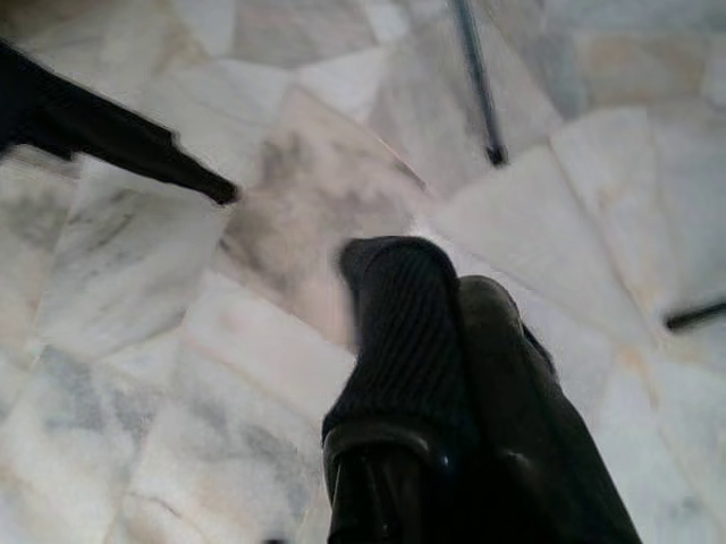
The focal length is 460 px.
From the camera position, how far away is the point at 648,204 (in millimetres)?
662

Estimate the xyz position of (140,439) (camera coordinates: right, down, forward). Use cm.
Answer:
(-34.4, 26.7, 71.8)

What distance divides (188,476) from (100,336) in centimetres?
29.1

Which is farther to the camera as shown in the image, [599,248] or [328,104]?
[328,104]

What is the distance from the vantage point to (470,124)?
2.464 ft

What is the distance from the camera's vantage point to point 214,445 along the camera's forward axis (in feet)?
2.256

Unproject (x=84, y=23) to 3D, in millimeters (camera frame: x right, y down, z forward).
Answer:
(-599, -526, 1002)

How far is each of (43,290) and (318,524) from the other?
2.100 feet

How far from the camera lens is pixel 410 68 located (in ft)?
2.652

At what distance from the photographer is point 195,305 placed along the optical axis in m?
0.765

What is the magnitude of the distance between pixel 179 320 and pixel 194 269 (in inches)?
3.49

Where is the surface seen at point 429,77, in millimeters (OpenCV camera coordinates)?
(115, -325, 795)

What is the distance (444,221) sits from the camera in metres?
0.706

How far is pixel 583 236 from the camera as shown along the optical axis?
659 mm

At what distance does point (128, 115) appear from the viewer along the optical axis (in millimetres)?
529

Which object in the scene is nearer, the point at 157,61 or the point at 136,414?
the point at 136,414

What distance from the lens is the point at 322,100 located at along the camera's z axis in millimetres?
825

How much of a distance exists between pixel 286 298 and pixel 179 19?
0.642 meters

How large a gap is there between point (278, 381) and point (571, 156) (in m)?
0.559

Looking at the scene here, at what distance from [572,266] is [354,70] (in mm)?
500

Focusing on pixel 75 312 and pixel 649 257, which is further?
pixel 75 312
